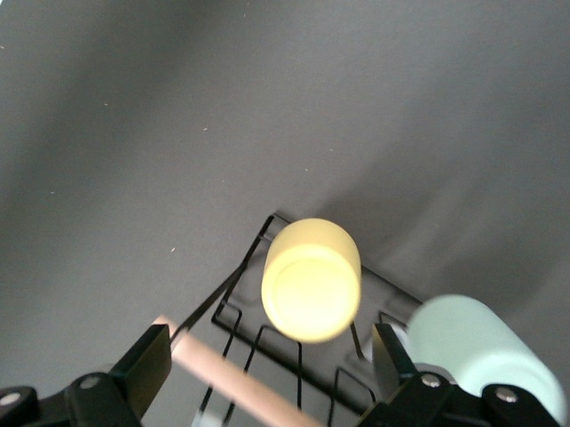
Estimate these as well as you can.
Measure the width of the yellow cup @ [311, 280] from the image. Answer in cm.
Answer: 5.7
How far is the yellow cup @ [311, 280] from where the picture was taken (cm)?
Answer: 19.4
